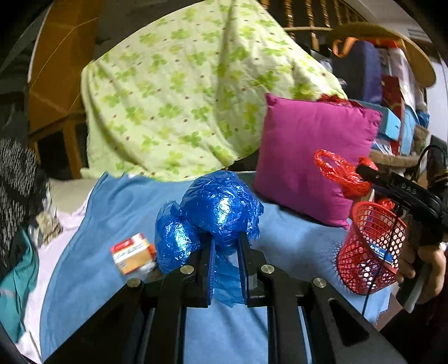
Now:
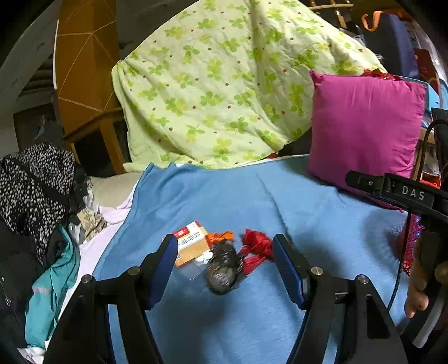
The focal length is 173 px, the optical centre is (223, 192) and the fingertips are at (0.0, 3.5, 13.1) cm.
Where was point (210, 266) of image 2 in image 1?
[151, 274]
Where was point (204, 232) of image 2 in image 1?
[146, 243]
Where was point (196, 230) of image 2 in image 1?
[140, 241]
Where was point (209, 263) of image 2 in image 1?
[151, 271]
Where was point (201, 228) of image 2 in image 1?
[144, 239]
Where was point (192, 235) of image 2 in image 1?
[136, 246]
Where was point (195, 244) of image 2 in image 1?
[138, 254]
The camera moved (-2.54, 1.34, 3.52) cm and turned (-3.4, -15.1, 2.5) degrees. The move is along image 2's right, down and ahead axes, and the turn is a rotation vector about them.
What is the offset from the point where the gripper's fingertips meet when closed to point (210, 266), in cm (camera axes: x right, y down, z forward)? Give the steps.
In image 1: (151, 274)
Lens distortion: too large to triangulate
Depth by eye ≈ 28.8 cm
Right of the camera ≈ -2.4 cm
Down from the camera ≈ 13.2 cm
Offset = (right, down, depth) − fingertips = (-2.4, 13.2, 28.8) − (0.0, 3.5, 13.1) = (-2.4, 9.7, 15.7) cm
Would the fingertips close on that exact spot? no
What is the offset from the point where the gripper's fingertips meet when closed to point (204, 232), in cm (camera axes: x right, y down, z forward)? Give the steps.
In image 1: (146, 243)
Lens distortion: too large to triangulate
Depth by eye ≈ 31.1 cm
Right of the camera ≈ -3.6 cm
Down from the camera ≈ 7.4 cm
Offset = (right, down, depth) − fingertips = (-3.6, 7.4, 31.1) − (0.0, 3.5, 13.1) = (-3.6, 3.9, 18.0) cm
Would the fingertips close on that exact spot? no
